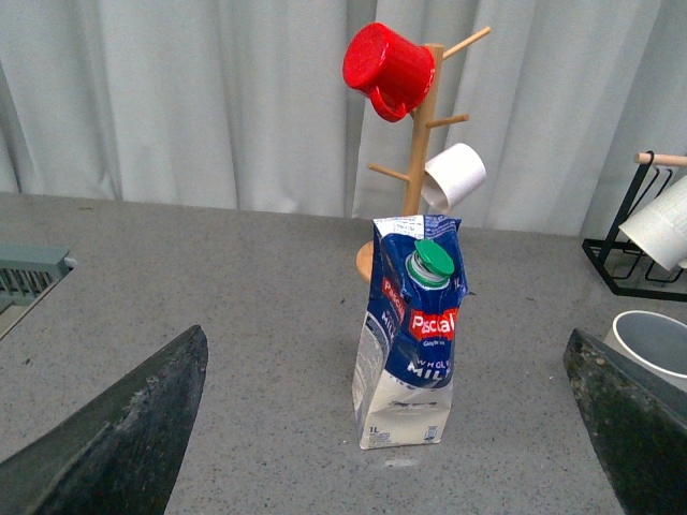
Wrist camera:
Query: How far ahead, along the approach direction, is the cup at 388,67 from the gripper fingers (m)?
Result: I'd say 0.369m.
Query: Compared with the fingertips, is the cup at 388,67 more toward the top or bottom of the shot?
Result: The cup at 388,67 is closer to the top edge than the fingertips.
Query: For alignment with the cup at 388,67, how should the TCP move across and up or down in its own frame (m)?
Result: It needs 0.033m right and 0.026m up.
